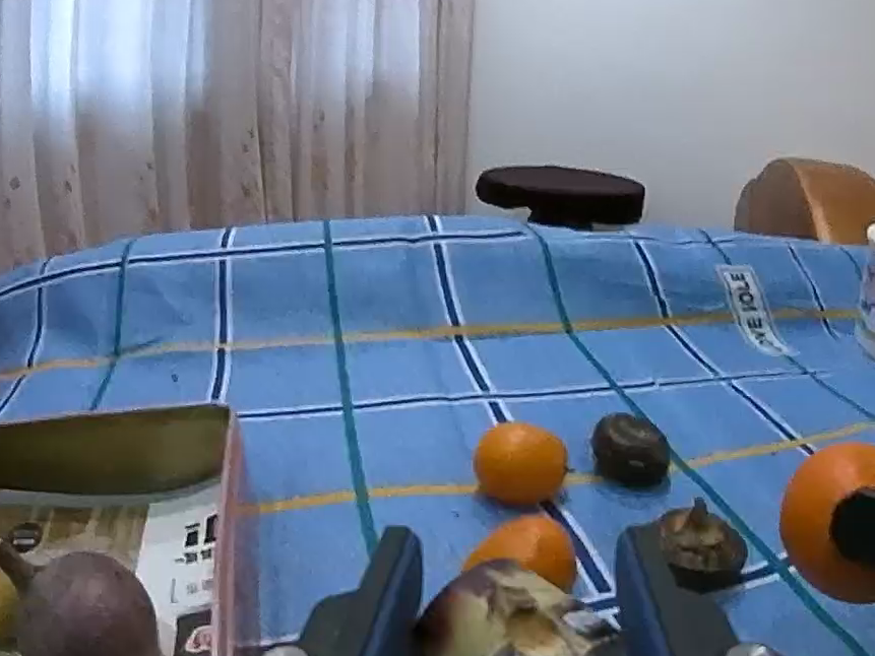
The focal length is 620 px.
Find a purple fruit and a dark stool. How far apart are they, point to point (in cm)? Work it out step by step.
Purple fruit: pixel (86, 625), depth: about 13.5 cm
Dark stool: pixel (572, 198), depth: about 205.2 cm
Difference in the image plane: about 77.4 cm
Depth difference = 205.2 - 13.5 = 191.7 cm
Total distance = sqrt(difference in the image plane^2 + depth difference^2) = sqrt(77.4^2 + 191.7^2) = 206.7 cm
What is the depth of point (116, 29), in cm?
86.3
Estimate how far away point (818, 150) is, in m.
2.240
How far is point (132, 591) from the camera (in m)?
0.153
